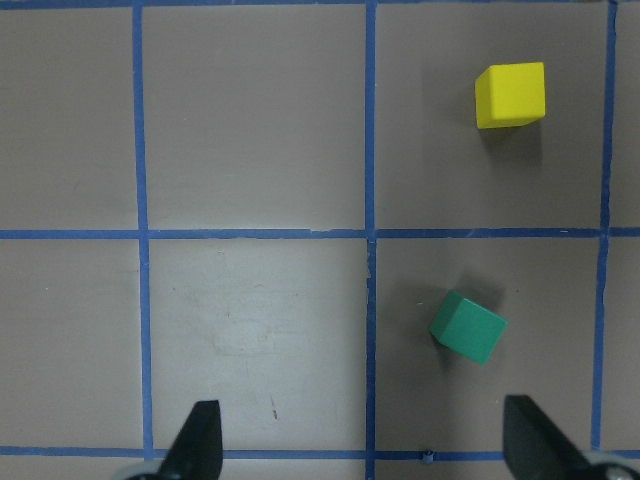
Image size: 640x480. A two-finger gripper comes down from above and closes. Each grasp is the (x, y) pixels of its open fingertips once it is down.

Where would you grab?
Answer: [[462, 109], [548, 91]]

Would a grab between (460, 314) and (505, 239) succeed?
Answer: No

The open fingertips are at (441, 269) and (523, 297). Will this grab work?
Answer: No

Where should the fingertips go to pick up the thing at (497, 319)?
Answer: [[440, 360], [487, 287]]

